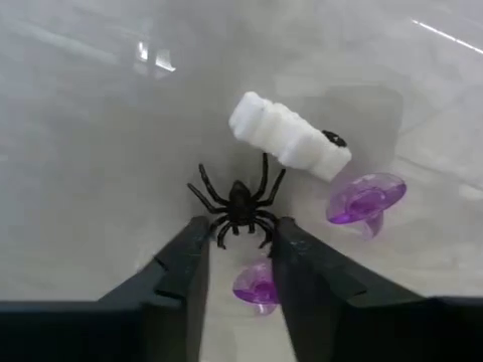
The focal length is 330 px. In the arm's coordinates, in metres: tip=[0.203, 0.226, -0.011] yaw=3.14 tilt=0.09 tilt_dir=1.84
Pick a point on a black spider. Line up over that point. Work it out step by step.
Black spider: pixel (238, 209)
Spot straight below the gripper: (246, 234)
Offset right in the image ≈ -0.003 m
Offset up in the image ≈ 0.013 m
Image right, in the arm's axes = (cos(yaw), sin(yaw)) = (cos(3.14), sin(3.14)) = (-1.000, 0.002)
Image up, in the arm's axes = (-sin(yaw), cos(yaw)) = (-0.002, -1.000)
Move = offset right × image right + offset up × image up = -0.003 × (-1.000, 0.002) + 0.013 × (-0.002, -1.000) = (0.003, -0.013) m
New position = tip + move = (0.203, 0.226) + (0.003, -0.013) = (0.206, 0.213) m
Length of the move = √(0.003² + (-0.013)²) = 0.013 m
Already lined up (within 0.02 m)? 0.013 < 0.02, so yes
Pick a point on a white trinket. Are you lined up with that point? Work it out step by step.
White trinket: pixel (291, 138)
Spot straight below the gripper: (246, 234)
Offset right in the image ≈ 0.008 m
Offset up in the image ≈ 0.038 m
Image right, in the arm's axes = (cos(yaw), sin(yaw)) = (cos(3.14), sin(3.14)) = (-1.000, 0.002)
Image up, in the arm's axes = (-sin(yaw), cos(yaw)) = (-0.002, -1.000)
Move = offset right × image right + offset up × image up = 0.008 × (-1.000, 0.002) + 0.038 × (-0.002, -1.000) = (-0.008, -0.038) m
New position = tip + move = (0.203, 0.226) + (-0.008, -0.038) = (0.195, 0.188) m
Length of the move = √((-0.008)² + (-0.038)²) = 0.039 m
Lined up (within 0.02 m)? 0.039 ≥ 0.02, so no
